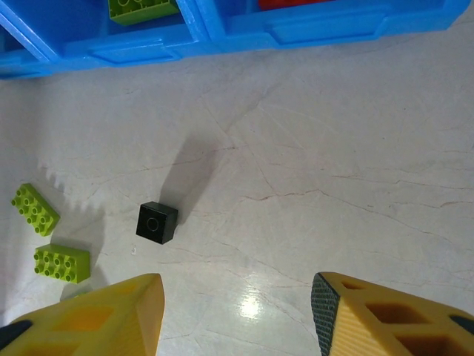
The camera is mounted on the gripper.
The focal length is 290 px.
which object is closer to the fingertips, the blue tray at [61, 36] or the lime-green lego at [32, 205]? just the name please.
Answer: blue tray
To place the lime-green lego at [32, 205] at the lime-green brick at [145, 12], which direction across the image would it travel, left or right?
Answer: right
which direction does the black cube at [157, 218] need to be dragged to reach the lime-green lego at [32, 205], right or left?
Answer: left
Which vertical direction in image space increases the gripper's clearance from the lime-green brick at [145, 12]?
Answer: down
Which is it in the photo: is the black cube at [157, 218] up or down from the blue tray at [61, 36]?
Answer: down
